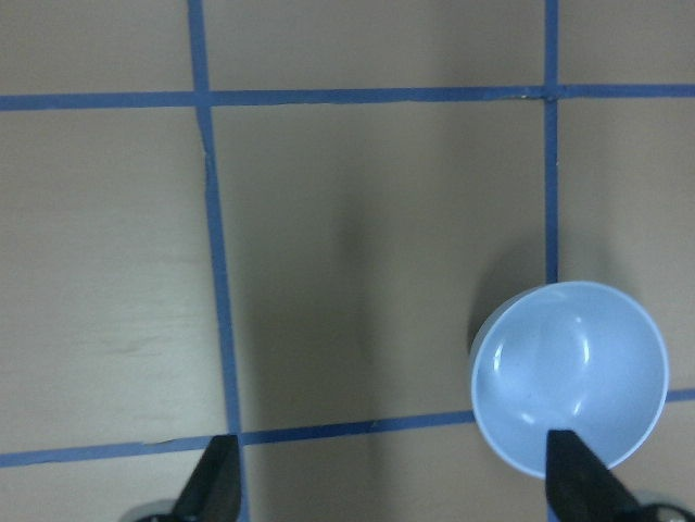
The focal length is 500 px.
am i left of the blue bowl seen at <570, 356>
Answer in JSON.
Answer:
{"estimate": true}
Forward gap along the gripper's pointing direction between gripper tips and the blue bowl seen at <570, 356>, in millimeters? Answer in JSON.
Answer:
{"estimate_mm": 213}
